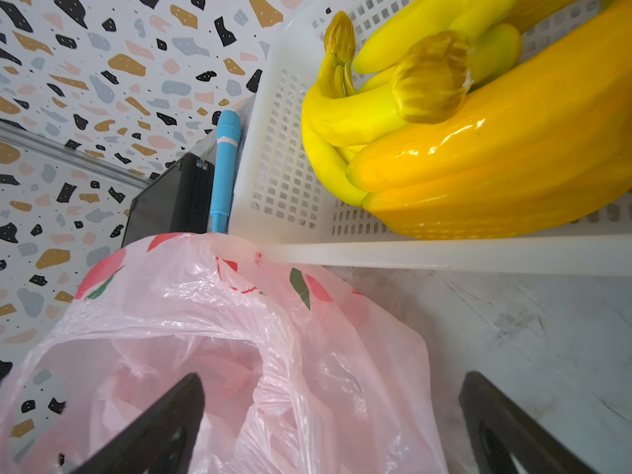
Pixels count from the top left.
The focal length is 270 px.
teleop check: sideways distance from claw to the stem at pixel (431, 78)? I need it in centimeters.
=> right by 4.3 centimeters
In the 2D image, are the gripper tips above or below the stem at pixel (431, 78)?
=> below
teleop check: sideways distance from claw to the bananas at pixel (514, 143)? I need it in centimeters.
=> right by 9.4 centimeters
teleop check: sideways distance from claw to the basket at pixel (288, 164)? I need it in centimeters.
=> left by 5.2 centimeters
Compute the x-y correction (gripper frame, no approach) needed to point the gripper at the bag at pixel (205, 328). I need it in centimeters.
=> left by 8.6 centimeters and down by 4.2 centimeters
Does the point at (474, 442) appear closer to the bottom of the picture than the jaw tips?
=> yep
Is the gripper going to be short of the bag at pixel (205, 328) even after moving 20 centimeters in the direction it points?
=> nope
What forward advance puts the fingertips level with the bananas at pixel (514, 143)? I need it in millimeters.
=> ~84 millimeters
